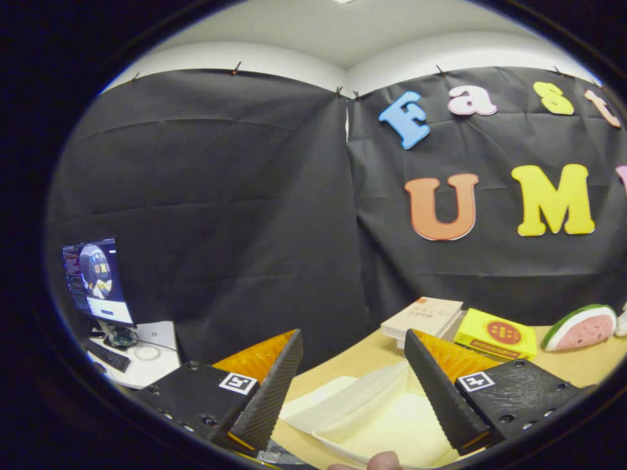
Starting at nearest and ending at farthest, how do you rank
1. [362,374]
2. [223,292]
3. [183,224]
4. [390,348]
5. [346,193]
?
[362,374]
[390,348]
[183,224]
[223,292]
[346,193]

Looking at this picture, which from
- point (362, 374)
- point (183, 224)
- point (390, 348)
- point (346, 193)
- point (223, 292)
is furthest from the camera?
point (346, 193)

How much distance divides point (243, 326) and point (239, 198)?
1.950 ft

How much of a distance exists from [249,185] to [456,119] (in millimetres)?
959

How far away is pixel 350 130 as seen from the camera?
3.364ft

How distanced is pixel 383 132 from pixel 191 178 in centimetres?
95.3

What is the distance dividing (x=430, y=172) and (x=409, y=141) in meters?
0.213

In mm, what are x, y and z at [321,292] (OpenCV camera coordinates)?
(27, 302, 935)

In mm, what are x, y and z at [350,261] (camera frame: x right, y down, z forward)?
(176, 147, 1003)

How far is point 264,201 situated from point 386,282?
72.1 cm

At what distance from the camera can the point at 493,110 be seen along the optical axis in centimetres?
47.8

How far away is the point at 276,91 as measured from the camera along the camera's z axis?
0.787 metres

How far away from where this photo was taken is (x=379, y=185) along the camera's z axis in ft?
3.171

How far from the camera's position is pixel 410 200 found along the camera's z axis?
2.886 ft

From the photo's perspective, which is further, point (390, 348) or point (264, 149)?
point (264, 149)

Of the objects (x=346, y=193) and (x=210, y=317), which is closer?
(x=210, y=317)

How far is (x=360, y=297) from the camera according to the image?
1.017 metres

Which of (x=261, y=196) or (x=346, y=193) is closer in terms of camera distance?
(x=261, y=196)

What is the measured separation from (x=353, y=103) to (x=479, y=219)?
1.023 m

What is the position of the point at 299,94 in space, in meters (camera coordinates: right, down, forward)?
(-0.129, -0.839, 0.862)

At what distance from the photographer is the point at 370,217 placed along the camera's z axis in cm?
100.3

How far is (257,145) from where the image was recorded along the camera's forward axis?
79.4cm

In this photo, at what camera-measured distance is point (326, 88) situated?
0.941m
